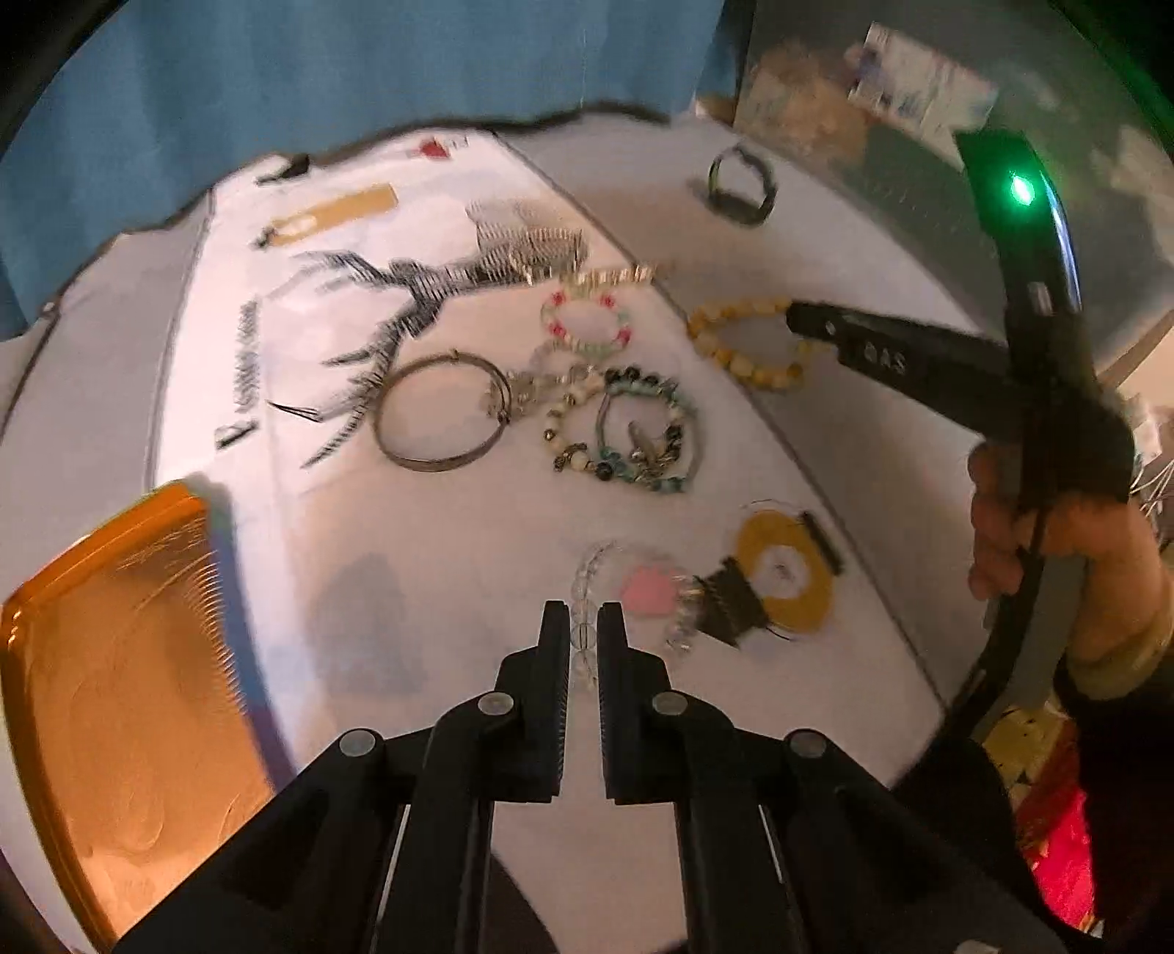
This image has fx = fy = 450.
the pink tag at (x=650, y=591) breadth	0.022 meters
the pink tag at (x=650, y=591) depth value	0.170 meters
